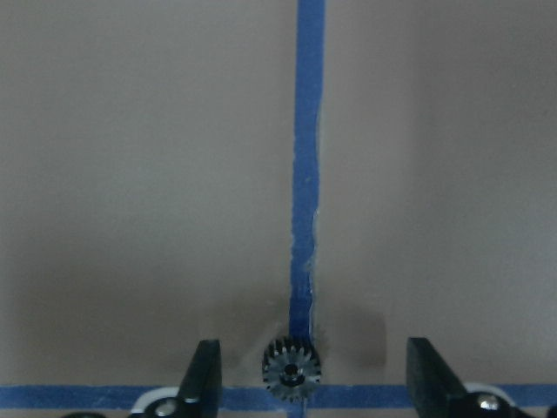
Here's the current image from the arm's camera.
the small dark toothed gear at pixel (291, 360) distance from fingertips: 14 millimetres
